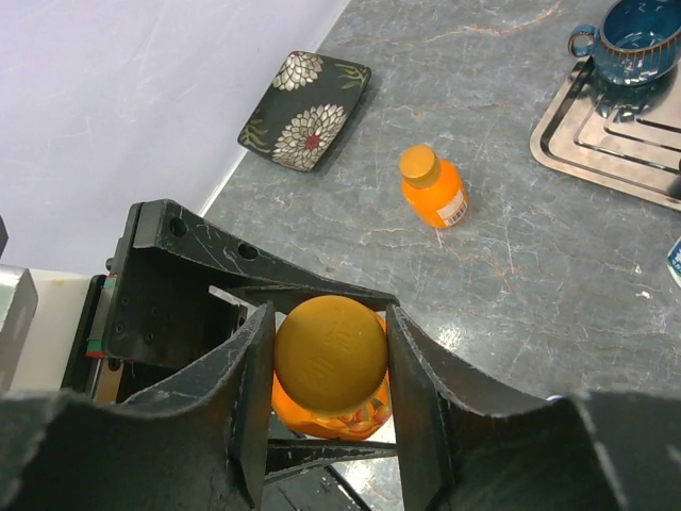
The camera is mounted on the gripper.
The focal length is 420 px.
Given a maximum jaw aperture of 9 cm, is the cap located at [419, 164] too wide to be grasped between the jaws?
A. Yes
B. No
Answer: B
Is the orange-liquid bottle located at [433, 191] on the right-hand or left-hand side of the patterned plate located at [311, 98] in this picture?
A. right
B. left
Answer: A
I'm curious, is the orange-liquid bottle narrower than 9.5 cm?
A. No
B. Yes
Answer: B
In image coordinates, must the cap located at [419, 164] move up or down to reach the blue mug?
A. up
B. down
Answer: A
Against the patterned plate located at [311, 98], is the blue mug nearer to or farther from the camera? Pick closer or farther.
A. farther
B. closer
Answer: B
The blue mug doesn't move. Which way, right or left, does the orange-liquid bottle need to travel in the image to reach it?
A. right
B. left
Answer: A
